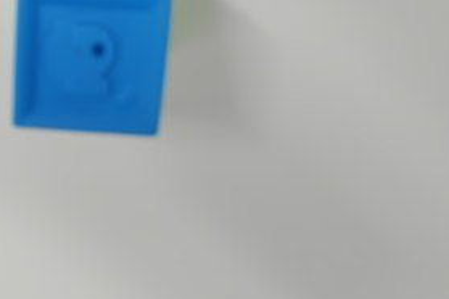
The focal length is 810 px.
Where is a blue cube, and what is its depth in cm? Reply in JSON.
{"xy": [94, 24], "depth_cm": 28.5}
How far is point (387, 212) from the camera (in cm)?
41.8
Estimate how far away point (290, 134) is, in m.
0.405
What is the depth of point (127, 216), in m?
0.418
